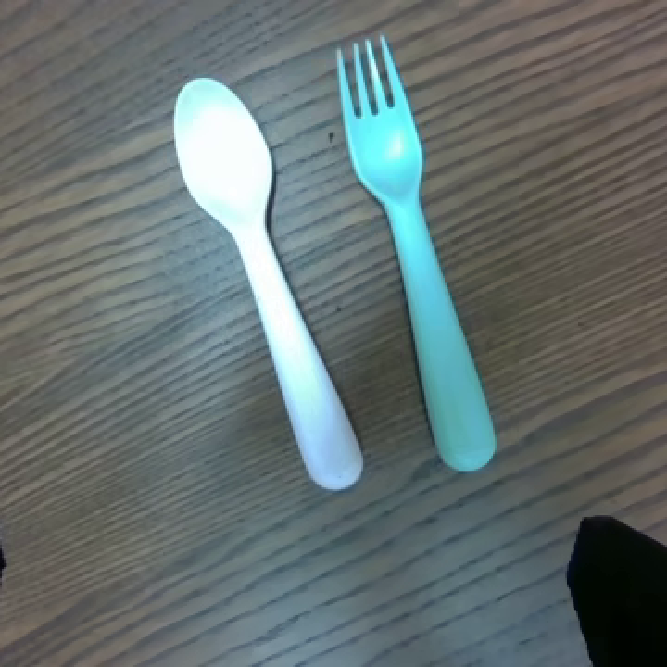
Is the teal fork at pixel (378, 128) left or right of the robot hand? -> right
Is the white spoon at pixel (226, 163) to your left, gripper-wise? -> Yes.
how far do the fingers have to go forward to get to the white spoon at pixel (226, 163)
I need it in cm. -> 15.2
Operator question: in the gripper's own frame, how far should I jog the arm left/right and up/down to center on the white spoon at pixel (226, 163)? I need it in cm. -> left 1.9; up 3.6
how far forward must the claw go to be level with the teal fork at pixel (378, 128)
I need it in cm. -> 15.5
